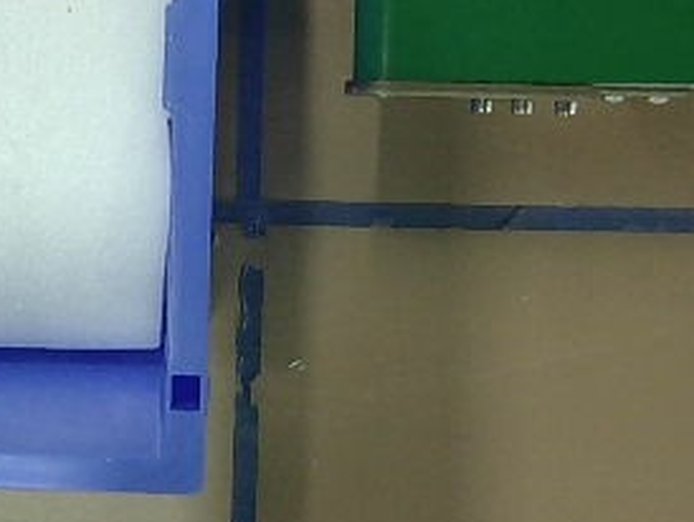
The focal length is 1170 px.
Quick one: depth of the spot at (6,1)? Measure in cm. 41.1cm
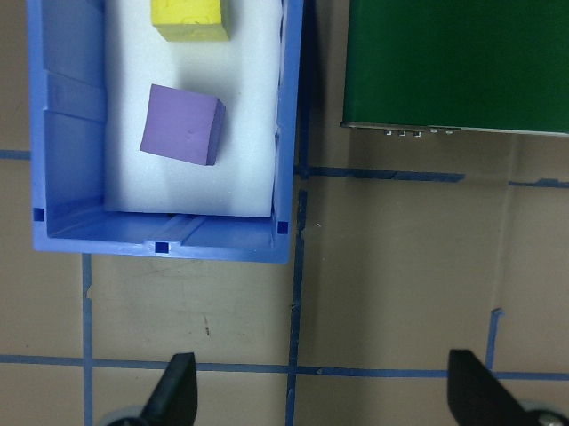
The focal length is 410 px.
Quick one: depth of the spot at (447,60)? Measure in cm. 37.8cm
